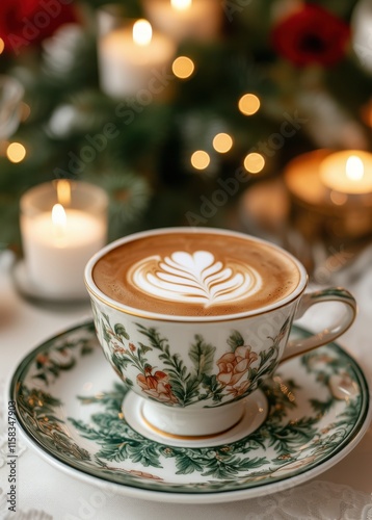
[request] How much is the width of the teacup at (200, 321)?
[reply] 11.4 cm.
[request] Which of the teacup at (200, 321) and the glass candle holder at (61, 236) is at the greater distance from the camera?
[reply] The glass candle holder.
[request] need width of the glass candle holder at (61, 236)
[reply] 4.9 cm.
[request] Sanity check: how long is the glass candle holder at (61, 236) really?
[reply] 7.0 cm.
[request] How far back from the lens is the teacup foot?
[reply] 51.8 cm.
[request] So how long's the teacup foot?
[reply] 6.2 cm.
